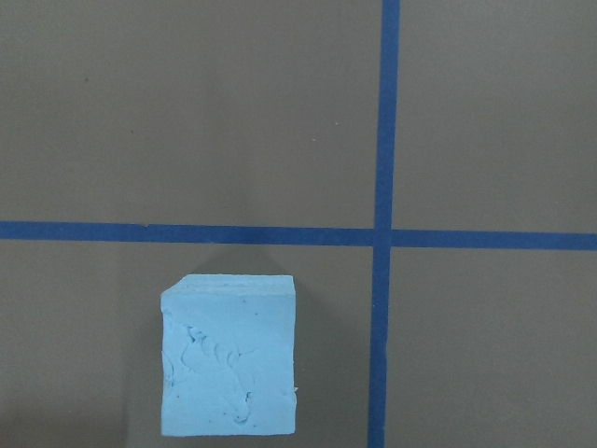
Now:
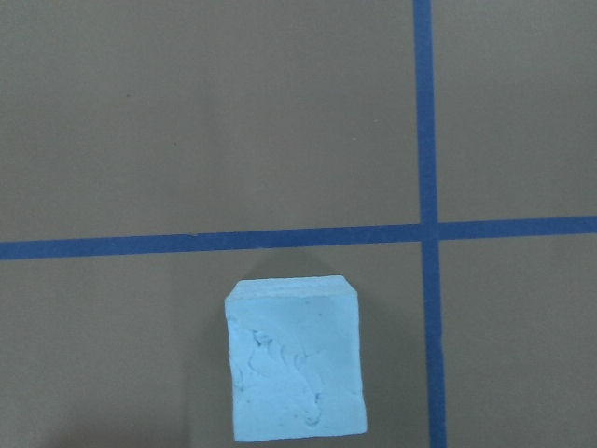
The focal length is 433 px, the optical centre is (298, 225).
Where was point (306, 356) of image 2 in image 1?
[239, 354]
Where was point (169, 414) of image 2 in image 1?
[109, 403]
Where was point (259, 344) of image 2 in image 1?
[193, 340]
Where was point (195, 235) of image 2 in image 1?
[146, 225]
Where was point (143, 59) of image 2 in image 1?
[104, 42]
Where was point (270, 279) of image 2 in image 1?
[220, 274]
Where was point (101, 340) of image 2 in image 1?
[44, 324]
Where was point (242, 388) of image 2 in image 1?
[172, 383]
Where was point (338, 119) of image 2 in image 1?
[298, 118]
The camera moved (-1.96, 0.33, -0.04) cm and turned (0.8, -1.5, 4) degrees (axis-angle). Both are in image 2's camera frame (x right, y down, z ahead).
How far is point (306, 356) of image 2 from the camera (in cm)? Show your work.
In image 1: (239, 354)
Lens distortion: small
Corrected for the turn = (239, 354) rotated by (-0.8, 1.5, -4) degrees = (260, 364)
Disparity in x = 260 - 306 = -46 px
Pixels from centre = 260 - 298 = -38 px
Depth = (focal length × move right - pixels from centre × move ahead) / disparity = (433 × (-1.96) - (-38) × (-0.04)) / (-46) = (-848.68 - 1.52) / (-46) = -850.2 / (-46) = 18.5 cm
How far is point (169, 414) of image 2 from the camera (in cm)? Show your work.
In image 1: (109, 403)
Lens distortion: small
Corrected for the turn = (109, 403) rotated by (-0.8, 1.5, -4) degrees = (134, 421)
Disparity in x = 134 - 169 = -35 px
Pixels from centre = 134 - 298 = -164 px
Depth = (focal length × move right - pixels from centre × move ahead) / disparity = (433 × (-1.96) - (-164) × (-0.04)) / (-35) = (-848.68 - 6.56) / (-35) = -855.24 / (-35) = 24.4 cm
